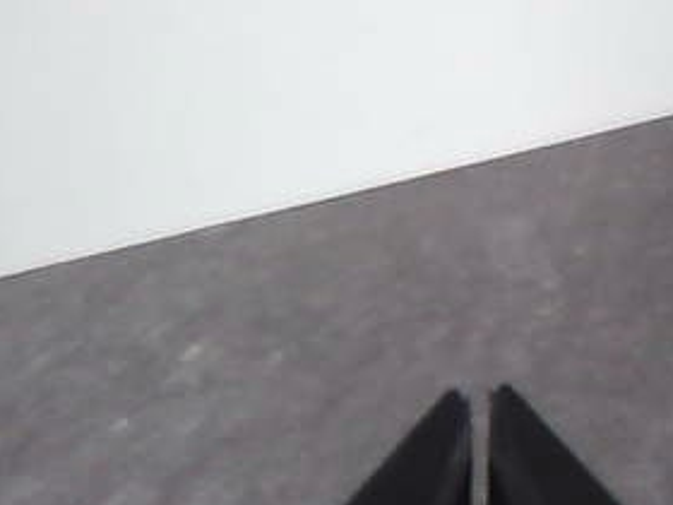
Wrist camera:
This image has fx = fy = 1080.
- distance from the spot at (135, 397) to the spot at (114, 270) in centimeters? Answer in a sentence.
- The distance is about 24.7 centimetres.
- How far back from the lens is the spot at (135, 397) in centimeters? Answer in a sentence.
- It's 73.1 centimetres away.
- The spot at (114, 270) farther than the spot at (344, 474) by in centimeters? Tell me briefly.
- 40.1 centimetres farther.
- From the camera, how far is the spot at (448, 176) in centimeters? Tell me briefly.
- 83.7 centimetres or so.
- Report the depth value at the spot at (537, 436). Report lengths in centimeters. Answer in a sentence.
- It's roughly 10.8 centimetres from the lens.
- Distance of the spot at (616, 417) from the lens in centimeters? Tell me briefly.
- 50.2 centimetres or so.
